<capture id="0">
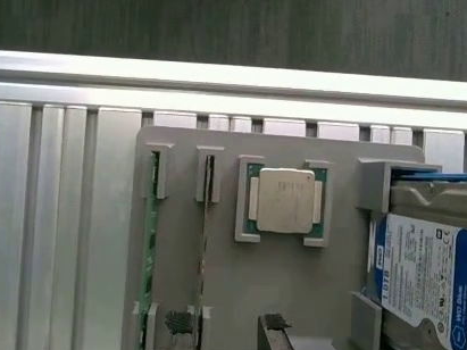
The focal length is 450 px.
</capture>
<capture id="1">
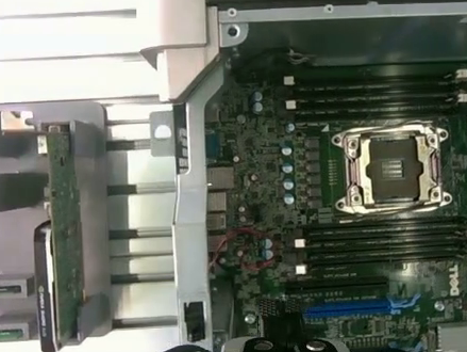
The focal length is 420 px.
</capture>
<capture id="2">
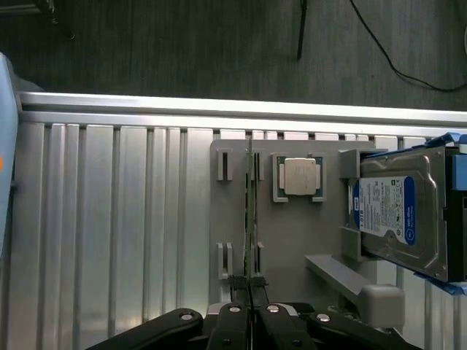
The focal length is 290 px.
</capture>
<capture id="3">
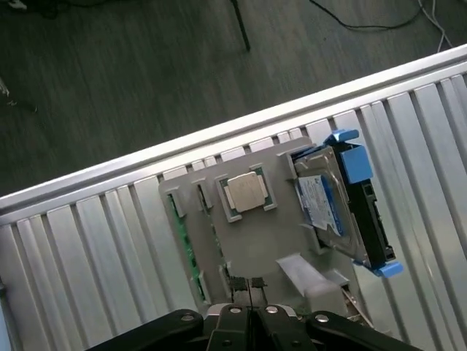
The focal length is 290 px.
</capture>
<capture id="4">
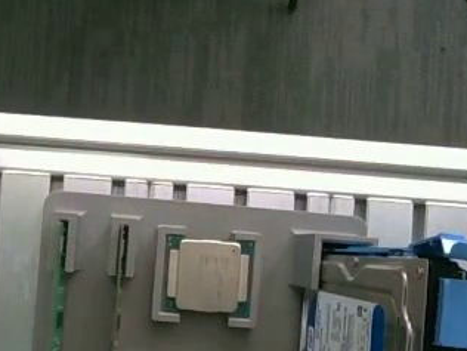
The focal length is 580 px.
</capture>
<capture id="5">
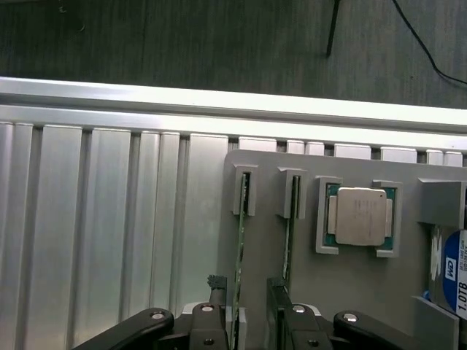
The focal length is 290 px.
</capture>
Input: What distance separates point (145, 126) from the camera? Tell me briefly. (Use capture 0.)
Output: Point (145, 126) sits 323 mm from the camera.
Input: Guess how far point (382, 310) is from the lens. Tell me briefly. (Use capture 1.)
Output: Point (382, 310) sits 352 mm from the camera.
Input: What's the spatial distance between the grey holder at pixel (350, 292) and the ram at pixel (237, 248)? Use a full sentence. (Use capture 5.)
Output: The direct distance between the grey holder at pixel (350, 292) and the ram at pixel (237, 248) works out to 100 mm.
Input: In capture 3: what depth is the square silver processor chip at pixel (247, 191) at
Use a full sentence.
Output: Looking through the camera, the square silver processor chip at pixel (247, 191) is about 357 mm away.
